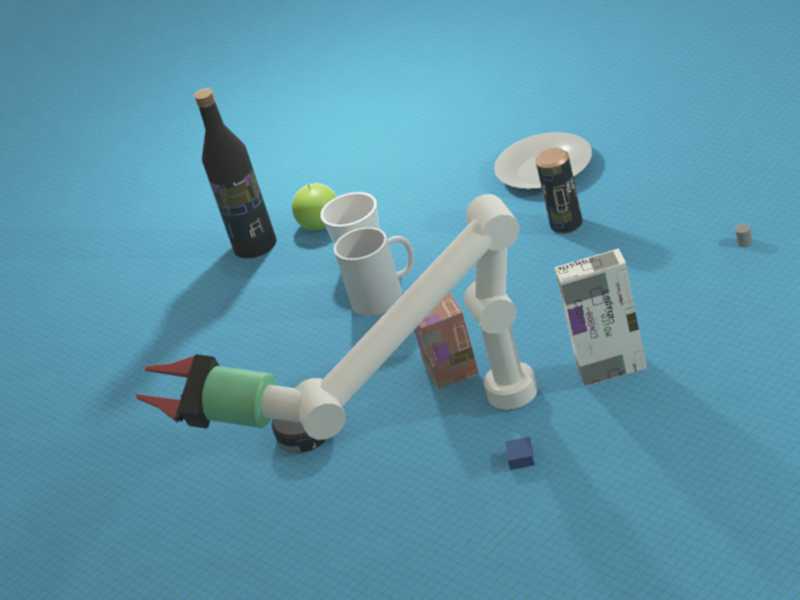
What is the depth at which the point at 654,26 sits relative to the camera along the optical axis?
3.419 m

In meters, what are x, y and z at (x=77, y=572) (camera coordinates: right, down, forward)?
(-0.447, 0.378, 2.589)

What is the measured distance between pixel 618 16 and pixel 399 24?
44.5 centimetres

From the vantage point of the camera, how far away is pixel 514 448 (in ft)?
8.386

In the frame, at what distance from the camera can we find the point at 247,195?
305.2 centimetres

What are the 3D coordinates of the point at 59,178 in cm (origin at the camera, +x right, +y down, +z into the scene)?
(-63.5, -22.7, 348.5)

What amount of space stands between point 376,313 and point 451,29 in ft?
2.899

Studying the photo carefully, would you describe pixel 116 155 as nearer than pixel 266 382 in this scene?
No

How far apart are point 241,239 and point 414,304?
72.9 centimetres

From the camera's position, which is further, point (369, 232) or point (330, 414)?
point (369, 232)

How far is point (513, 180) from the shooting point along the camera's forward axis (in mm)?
3100

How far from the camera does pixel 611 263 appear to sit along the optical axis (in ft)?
8.364

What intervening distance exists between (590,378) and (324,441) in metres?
0.391

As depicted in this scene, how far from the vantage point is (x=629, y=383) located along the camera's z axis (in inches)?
103.77

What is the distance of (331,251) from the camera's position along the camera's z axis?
3.078 metres

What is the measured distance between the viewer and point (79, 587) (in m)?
2.564

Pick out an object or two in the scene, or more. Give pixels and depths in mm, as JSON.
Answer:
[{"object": "block", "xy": [520, 453], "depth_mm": 2545}, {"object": "mug", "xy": [371, 269], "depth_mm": 2858}]

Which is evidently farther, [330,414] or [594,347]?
[594,347]
